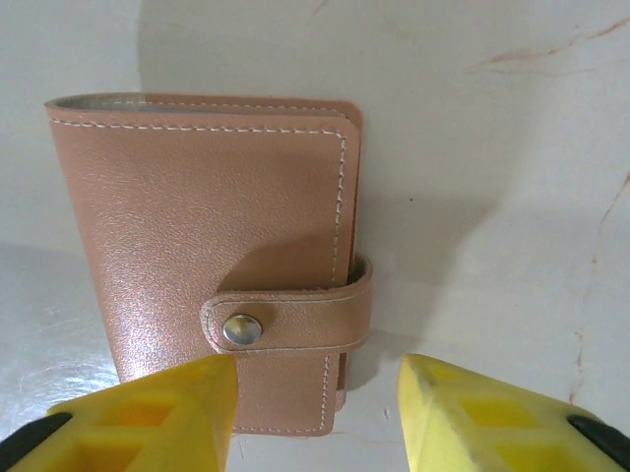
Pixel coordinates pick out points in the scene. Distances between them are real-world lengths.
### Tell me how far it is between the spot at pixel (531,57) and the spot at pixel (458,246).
48 millimetres

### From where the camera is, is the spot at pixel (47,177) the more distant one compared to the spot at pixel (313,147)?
yes

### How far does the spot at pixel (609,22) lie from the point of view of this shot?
80 millimetres

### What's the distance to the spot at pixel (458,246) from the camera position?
106 millimetres

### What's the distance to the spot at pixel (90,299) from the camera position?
139 millimetres

